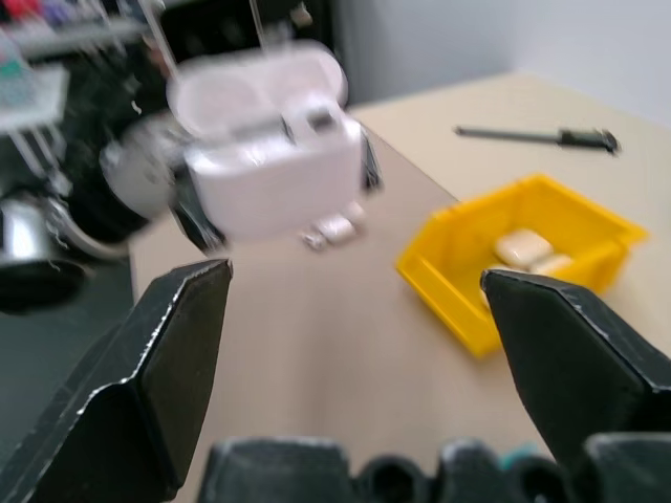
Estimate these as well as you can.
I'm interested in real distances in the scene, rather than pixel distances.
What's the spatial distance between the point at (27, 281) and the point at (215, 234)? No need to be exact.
21 cm.

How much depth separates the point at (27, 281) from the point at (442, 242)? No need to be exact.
9 cm.

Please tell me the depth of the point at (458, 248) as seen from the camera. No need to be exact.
39 cm.

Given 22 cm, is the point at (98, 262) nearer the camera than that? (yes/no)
No.

